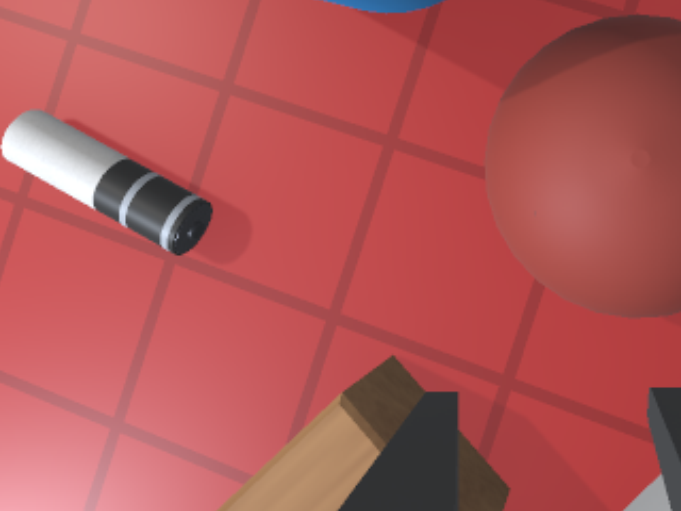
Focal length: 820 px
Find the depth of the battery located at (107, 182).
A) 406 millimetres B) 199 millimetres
B
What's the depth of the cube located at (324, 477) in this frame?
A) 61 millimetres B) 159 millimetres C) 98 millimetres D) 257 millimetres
B
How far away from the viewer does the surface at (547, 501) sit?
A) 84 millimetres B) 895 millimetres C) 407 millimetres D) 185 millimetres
D
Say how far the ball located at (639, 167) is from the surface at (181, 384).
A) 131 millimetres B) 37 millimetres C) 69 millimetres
A
